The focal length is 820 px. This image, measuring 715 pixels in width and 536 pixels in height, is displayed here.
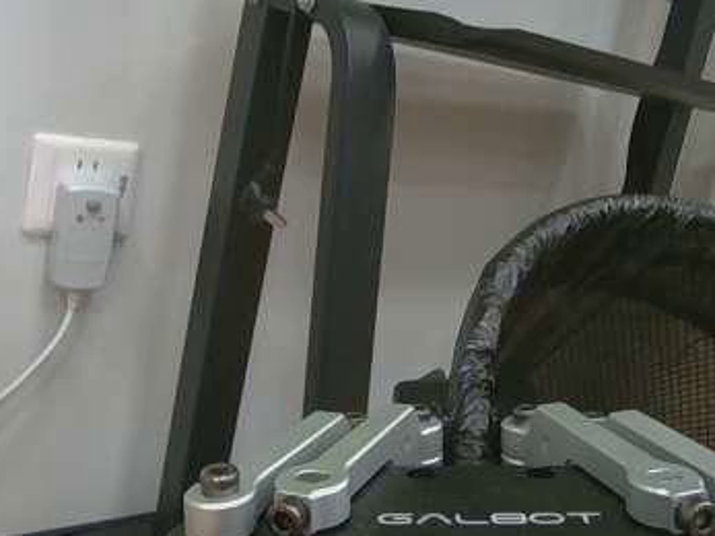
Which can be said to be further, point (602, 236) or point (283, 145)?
point (283, 145)

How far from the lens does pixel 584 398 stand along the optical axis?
0.926 ft

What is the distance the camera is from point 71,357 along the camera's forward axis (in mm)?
746

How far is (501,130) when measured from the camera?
3.018 feet

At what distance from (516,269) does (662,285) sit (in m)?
0.081

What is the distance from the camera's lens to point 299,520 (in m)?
0.142

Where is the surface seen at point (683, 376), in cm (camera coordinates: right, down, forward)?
(11.8, 3.9, 29.0)

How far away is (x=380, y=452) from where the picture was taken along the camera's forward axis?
17.0 cm

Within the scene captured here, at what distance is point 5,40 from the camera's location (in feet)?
2.065

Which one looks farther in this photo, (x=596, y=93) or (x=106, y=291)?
(x=596, y=93)

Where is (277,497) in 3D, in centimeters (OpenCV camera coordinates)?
(-1.4, 4.1, 14.9)

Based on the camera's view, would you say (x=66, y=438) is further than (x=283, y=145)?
Yes

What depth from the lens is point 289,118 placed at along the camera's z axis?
24.09 inches

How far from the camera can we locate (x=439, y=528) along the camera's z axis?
0.141 metres

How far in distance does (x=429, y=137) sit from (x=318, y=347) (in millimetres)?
412

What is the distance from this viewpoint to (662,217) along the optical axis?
261mm

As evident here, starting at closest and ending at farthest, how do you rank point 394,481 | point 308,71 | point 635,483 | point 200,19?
point 635,483 → point 394,481 → point 200,19 → point 308,71

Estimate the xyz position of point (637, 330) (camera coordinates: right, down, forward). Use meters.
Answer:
(0.100, 0.022, 0.284)

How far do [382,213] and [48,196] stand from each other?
12.21 inches

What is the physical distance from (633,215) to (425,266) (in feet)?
2.201

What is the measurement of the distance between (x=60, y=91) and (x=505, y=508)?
1.993 feet

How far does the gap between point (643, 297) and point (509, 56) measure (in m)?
0.271

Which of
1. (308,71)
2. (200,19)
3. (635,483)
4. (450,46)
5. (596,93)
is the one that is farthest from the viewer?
(596,93)
